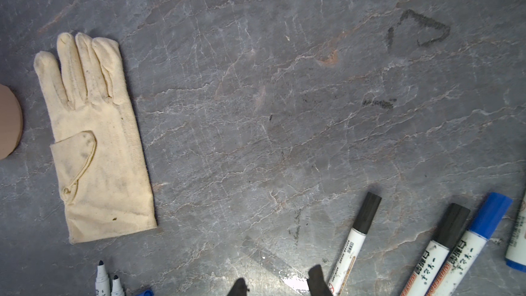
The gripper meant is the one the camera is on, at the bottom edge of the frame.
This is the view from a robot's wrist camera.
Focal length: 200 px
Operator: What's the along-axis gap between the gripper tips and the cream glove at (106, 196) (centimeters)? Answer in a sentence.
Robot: Projected onto the approach axis, the distance from the fingertips to the cream glove at (106, 196) comes to 15.7 cm.
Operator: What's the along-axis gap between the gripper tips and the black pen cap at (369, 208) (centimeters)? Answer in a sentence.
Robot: Projected onto the approach axis, the distance from the fingertips to the black pen cap at (369, 208) comes to 8.4 cm.
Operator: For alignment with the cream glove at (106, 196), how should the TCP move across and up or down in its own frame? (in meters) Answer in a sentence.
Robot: The alignment correction needed for the cream glove at (106, 196) in the gripper's own frame is 0.216 m left and 0.051 m down.
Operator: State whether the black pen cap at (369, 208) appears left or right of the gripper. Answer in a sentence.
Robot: Horizontally, the black pen cap at (369, 208) is offset from the gripper to the right.
